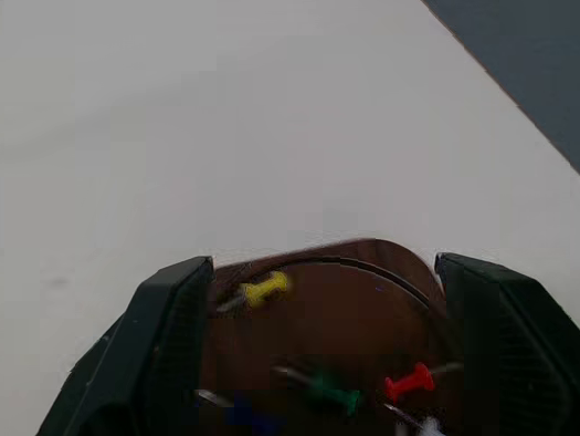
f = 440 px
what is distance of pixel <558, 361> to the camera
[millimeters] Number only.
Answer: 62
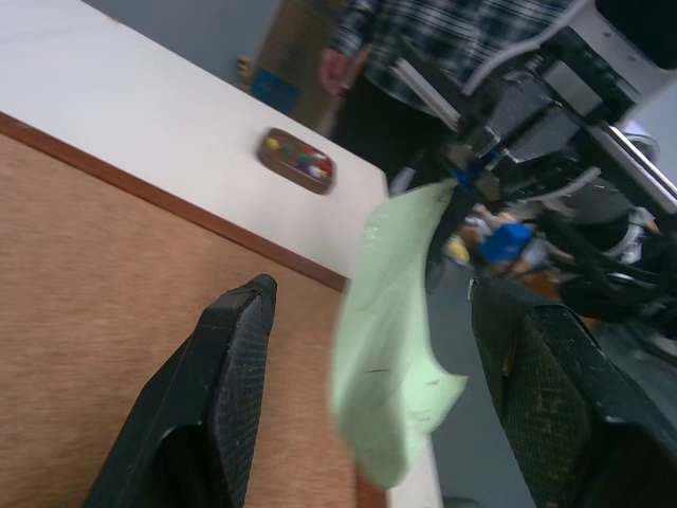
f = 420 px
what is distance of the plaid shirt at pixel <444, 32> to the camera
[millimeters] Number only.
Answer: 852
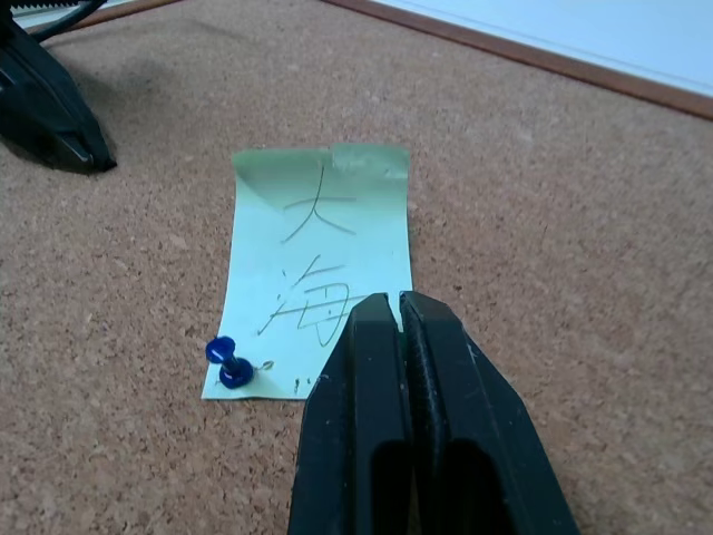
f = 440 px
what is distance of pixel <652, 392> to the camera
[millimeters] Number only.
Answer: 99
